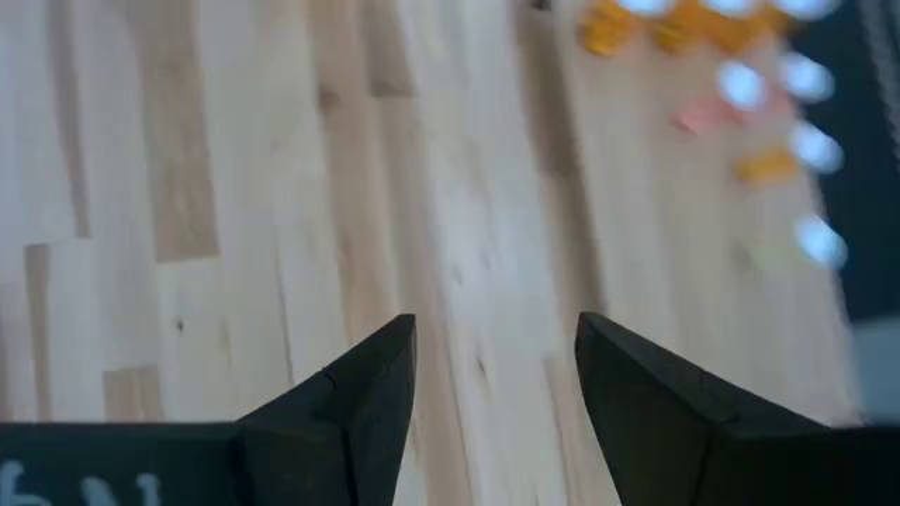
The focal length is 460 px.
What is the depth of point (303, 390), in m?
0.069
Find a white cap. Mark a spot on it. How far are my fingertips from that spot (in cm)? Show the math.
Where the fingertips would meet: at (501, 333), depth ≈ 10.9 cm
White cap: at (817, 149), depth ≈ 31.2 cm
Ahead = object depth - fingertip depth = 31.2 - 10.9 = 20.3 cm
Right of the fingertips ≈ 23.8 cm
Down from the fingertips ≈ -9.1 cm
Distance = √(ahead² + right² + down²) = √(20.3² + 23.8² + (-9.1)²) = 32.6 cm
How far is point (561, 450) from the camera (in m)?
0.373
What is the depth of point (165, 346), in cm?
34.1
